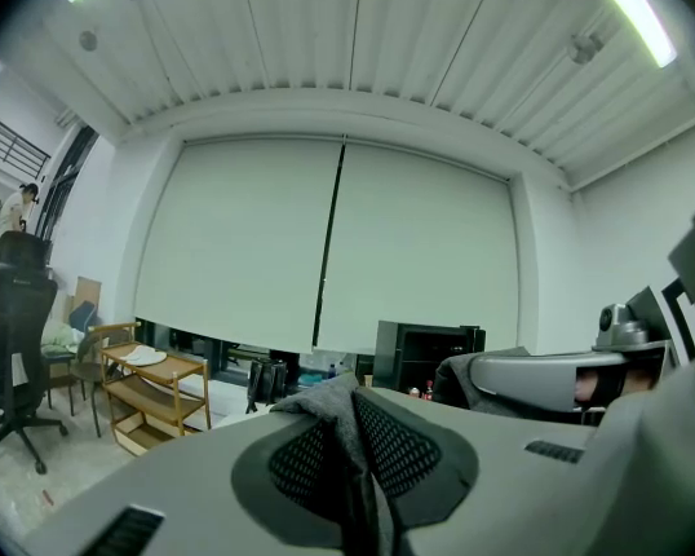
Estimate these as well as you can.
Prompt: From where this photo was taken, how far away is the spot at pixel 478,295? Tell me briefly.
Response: It's 1.38 m away.

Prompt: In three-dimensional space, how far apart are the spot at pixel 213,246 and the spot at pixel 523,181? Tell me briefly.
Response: Approximately 2.81 m.

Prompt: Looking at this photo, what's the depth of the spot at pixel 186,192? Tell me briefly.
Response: The depth is 1.40 m.

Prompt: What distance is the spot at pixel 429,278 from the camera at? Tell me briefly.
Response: It's about 1.37 m away.

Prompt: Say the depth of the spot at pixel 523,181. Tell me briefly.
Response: Its depth is about 1.41 m.

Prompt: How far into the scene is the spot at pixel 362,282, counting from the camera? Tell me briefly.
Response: It's 1.34 m away.

